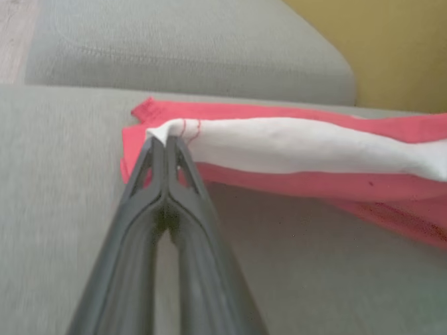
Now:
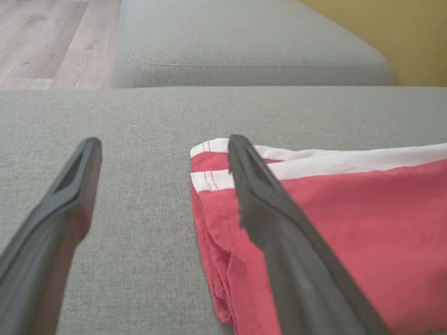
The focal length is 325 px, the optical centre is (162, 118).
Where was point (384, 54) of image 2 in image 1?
[347, 59]
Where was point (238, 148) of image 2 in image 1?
on the gripper
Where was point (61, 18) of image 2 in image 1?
out of view
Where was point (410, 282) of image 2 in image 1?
out of view
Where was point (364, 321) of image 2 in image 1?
on the gripper
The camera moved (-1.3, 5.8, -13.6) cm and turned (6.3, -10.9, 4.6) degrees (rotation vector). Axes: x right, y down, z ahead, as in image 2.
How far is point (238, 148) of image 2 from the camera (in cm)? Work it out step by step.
Same point in image 1: it moves with the camera, so can't triangulate
Estimated depth ~ 9.6 cm
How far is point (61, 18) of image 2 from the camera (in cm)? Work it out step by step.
Same point in image 1: out of view, so can't triangulate
Estimated depth ~ 193.1 cm
